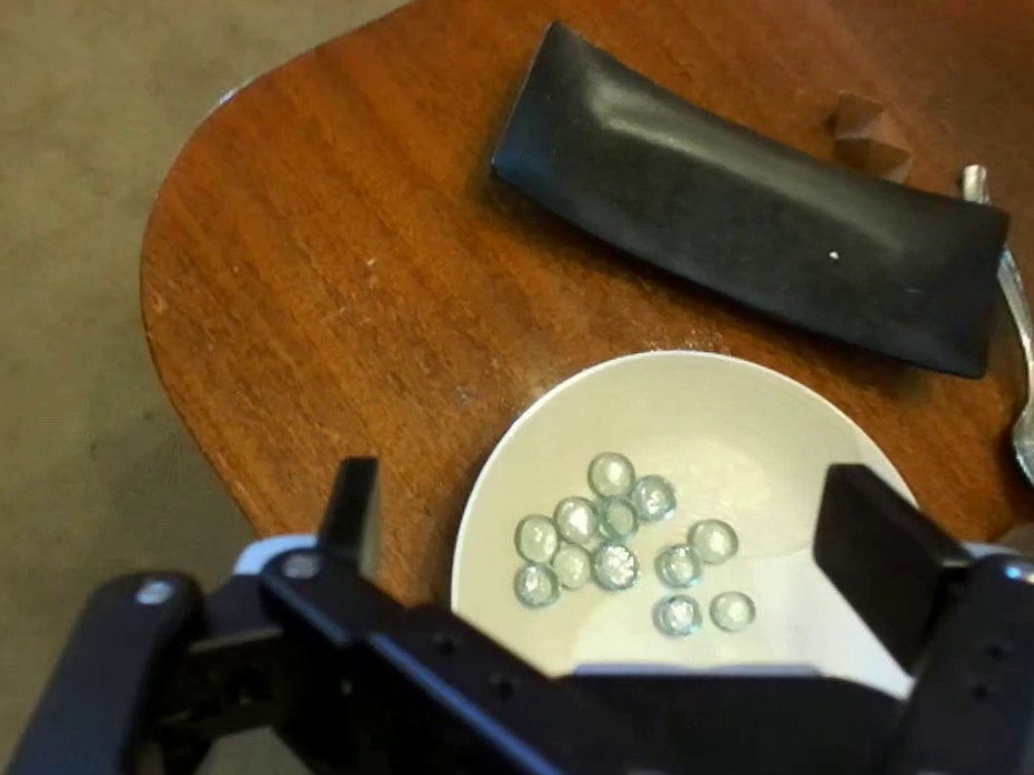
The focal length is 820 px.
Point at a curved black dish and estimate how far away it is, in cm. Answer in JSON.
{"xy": [749, 212], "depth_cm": 41.1}
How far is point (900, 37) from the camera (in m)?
0.493
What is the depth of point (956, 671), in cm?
8.8
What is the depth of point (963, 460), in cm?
41.4
